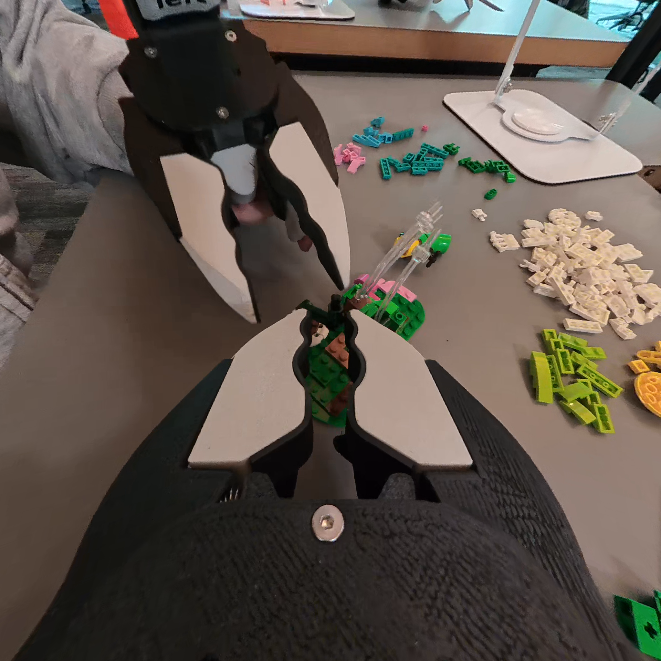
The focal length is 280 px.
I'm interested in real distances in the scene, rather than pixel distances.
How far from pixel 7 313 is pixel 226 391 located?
7.66 inches

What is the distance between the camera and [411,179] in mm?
293

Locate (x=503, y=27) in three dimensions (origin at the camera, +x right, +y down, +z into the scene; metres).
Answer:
(0.278, -0.488, 0.446)

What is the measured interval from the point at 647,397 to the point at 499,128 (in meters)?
0.35

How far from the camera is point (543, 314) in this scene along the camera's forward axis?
0.685 feet

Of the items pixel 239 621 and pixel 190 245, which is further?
pixel 190 245

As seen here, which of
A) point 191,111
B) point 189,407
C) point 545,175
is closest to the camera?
point 189,407

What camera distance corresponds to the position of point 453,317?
20.3 cm

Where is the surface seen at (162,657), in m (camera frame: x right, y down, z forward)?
(-0.022, 0.043, 0.037)

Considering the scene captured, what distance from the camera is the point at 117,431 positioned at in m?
0.15

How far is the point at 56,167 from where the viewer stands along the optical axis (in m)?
0.28

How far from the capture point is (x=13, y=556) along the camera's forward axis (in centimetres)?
12.1

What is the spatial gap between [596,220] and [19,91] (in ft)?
1.74

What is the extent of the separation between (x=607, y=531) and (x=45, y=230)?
74.55 inches

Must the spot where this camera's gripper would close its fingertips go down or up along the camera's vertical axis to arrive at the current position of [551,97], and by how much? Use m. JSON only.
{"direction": "up", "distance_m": 0.352}

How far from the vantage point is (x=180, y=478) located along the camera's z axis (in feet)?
0.20

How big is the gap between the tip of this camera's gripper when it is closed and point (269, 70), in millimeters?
133

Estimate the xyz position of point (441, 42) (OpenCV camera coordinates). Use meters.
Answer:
(0.168, -0.437, 0.421)

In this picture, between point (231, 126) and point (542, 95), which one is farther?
point (542, 95)

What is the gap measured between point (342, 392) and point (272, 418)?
0.291 feet

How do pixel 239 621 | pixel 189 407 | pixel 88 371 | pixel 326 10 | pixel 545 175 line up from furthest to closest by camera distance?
pixel 326 10 > pixel 545 175 > pixel 88 371 > pixel 189 407 > pixel 239 621

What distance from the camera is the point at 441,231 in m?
0.25

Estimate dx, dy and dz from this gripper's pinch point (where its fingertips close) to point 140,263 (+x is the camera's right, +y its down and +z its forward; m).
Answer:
(-0.144, -0.043, 0.067)

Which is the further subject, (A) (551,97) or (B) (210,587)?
(A) (551,97)

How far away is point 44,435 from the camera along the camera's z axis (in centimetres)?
14.7

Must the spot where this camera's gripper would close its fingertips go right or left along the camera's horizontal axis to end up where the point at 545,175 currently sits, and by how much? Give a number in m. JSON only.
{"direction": "right", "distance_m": 0.237}

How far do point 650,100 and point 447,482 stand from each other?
2529mm
